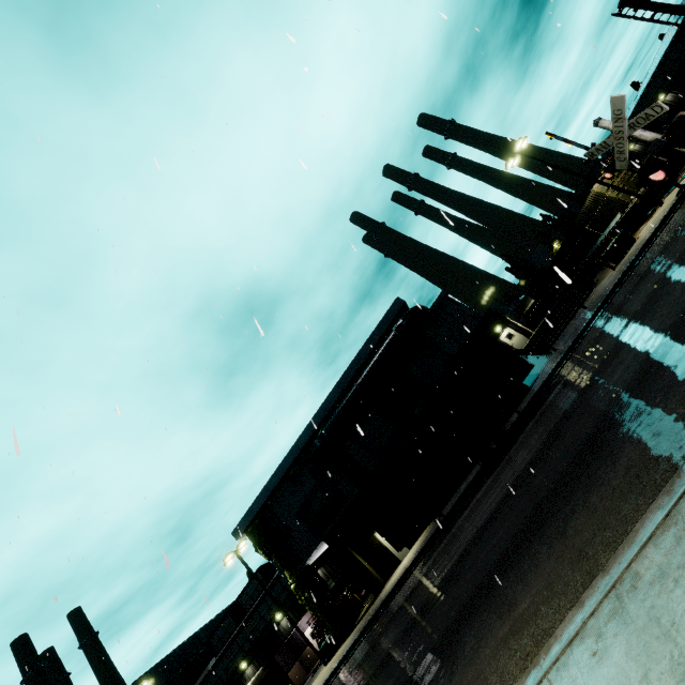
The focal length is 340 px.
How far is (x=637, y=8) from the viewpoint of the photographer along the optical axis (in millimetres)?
21078

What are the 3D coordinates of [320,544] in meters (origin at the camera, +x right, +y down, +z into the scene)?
(-1.60, 14.73, 25.00)

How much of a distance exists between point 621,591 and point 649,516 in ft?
2.85

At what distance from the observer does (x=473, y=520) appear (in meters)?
13.0

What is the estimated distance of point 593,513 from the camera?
5.50m

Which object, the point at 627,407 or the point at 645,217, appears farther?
the point at 645,217

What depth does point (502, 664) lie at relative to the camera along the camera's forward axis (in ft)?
16.5

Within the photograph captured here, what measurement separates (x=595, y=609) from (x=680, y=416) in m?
3.25

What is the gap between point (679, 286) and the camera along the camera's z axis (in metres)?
9.06

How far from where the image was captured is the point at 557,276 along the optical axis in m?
39.2

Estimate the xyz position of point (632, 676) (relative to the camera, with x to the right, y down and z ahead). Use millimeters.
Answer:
(2306, 2665, 2729)

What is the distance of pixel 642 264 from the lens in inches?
627

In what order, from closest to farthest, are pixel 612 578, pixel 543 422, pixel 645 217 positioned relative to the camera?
pixel 612 578, pixel 543 422, pixel 645 217

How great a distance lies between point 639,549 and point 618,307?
47.5ft

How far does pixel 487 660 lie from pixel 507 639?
0.54m

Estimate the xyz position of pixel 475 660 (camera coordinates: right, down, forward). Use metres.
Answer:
(2.26, 5.41, 5.82)

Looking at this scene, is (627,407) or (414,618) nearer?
(627,407)

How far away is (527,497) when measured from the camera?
9039 millimetres

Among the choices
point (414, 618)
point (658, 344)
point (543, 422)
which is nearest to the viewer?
point (658, 344)

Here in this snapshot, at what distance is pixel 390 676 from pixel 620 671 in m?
9.52

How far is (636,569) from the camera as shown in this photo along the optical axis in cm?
344

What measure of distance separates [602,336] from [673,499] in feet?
40.7

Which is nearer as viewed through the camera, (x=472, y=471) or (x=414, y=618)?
(x=414, y=618)
